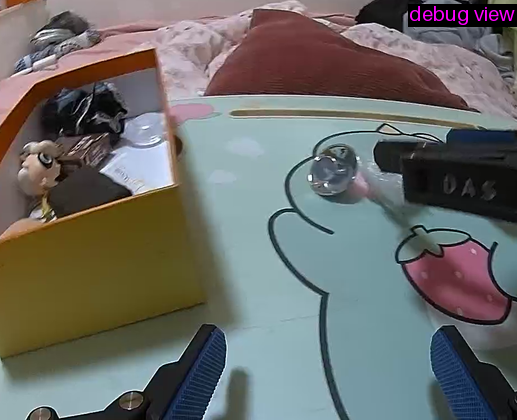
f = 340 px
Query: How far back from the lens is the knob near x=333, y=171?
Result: 204 millimetres
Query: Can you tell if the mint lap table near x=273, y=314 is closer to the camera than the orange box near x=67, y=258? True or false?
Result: false
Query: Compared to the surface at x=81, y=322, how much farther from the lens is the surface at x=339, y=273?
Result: 33 millimetres
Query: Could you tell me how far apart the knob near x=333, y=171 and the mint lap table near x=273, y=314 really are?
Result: 97 millimetres
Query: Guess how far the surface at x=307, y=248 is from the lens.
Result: 181 millimetres
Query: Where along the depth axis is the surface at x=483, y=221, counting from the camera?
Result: 196 millimetres
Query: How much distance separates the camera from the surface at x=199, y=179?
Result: 234 millimetres
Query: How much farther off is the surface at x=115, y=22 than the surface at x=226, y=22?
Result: 271 millimetres
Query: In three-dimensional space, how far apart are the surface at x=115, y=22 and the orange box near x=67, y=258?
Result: 1488 millimetres
